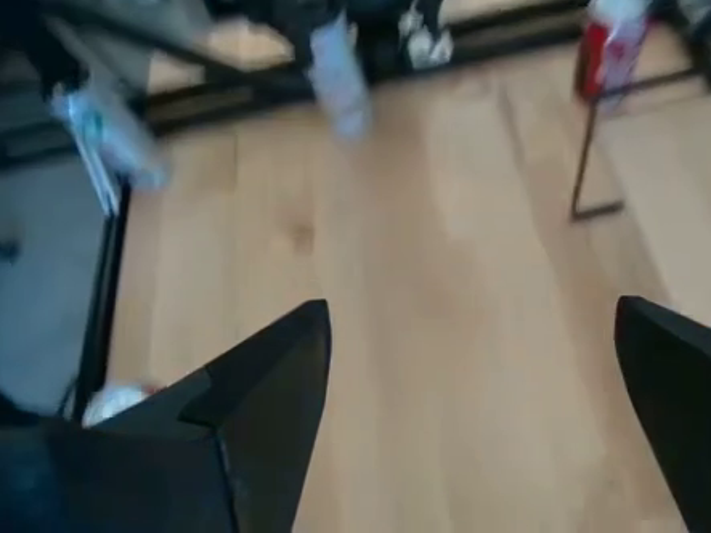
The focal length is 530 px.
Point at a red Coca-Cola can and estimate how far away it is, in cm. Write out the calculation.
Location: (618, 5)
Edge pixels: (583, 36), (641, 47)
Size in the image = √((641 - 583)² + (47 - 36)²) = 59 px
Physical size ≈ 5.9 cm
Distance = focal length × physical size / size in the image = 530 × 5.9 / 59 = 53.0 cm
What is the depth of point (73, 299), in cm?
157.6
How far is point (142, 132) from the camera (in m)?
0.643
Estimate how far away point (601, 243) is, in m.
0.531
